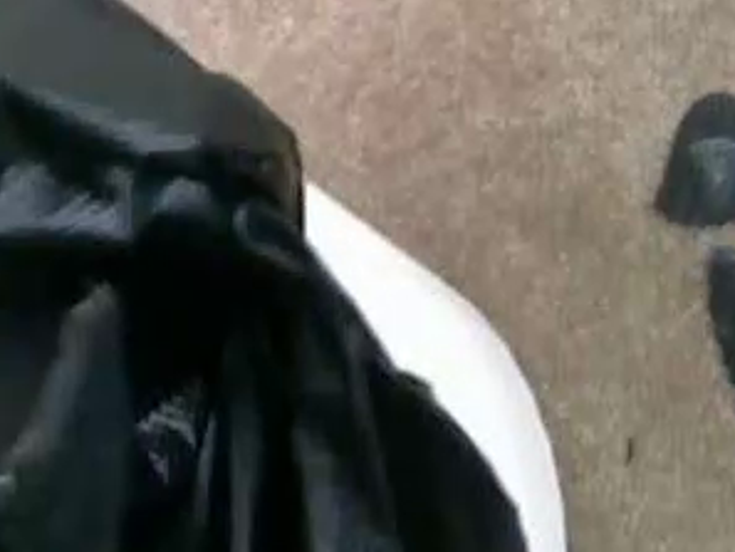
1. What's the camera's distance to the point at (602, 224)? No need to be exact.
About 35 centimetres
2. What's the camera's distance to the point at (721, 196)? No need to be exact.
About 33 centimetres
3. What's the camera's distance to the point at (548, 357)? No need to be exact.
About 36 centimetres
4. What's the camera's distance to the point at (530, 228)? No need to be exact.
About 37 centimetres
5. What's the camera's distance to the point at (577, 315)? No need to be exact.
About 35 centimetres
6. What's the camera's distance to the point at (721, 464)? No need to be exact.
About 31 centimetres
